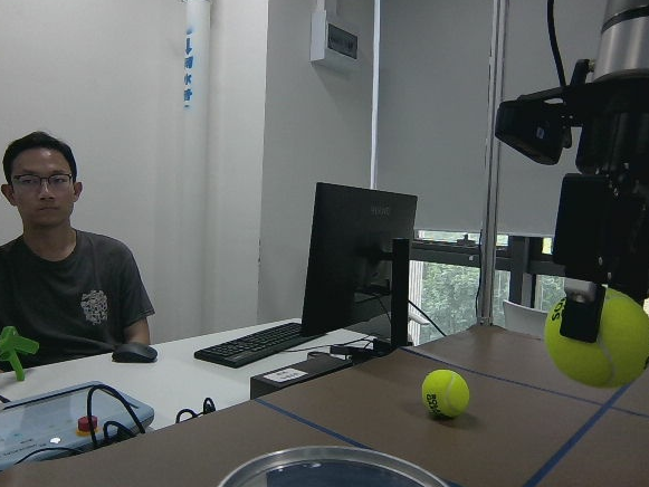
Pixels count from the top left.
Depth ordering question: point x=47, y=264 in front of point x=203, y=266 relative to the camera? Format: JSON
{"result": true}
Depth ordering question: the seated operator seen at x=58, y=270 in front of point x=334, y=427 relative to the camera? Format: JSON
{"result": false}
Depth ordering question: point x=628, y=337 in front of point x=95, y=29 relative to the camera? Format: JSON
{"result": true}
